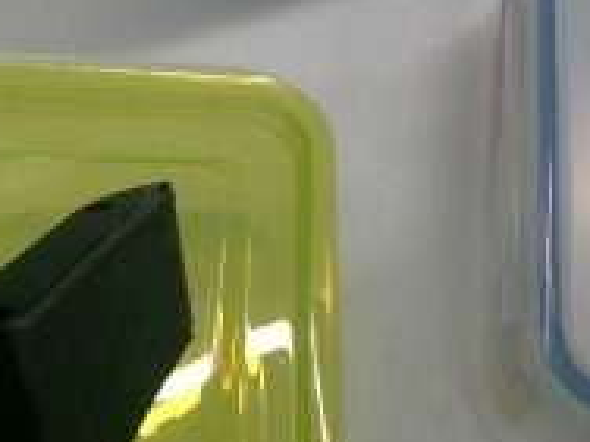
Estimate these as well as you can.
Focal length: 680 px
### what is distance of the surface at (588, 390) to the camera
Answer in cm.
13.5 cm.

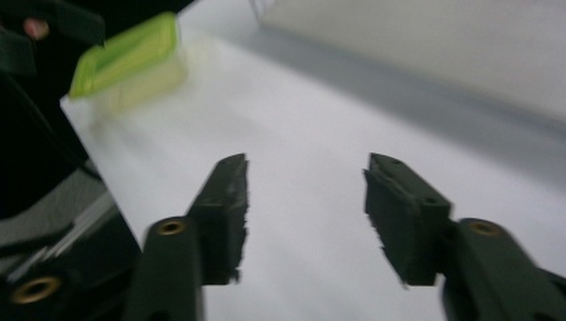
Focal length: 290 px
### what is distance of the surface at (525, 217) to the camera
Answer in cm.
18.6 cm.

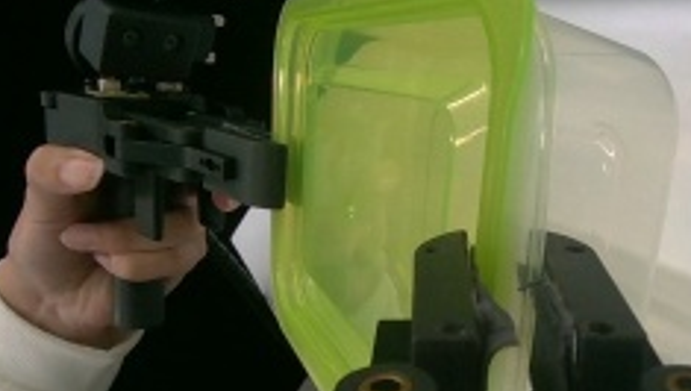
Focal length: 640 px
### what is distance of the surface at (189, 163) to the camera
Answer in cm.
25.5 cm.

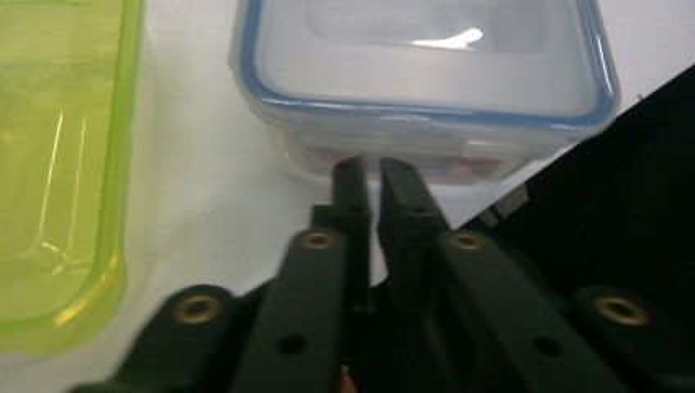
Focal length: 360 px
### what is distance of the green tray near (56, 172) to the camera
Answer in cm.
15.9 cm.

